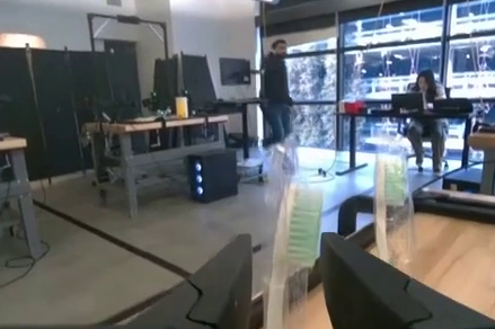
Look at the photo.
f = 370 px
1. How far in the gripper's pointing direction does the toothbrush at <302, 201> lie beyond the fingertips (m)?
0.028
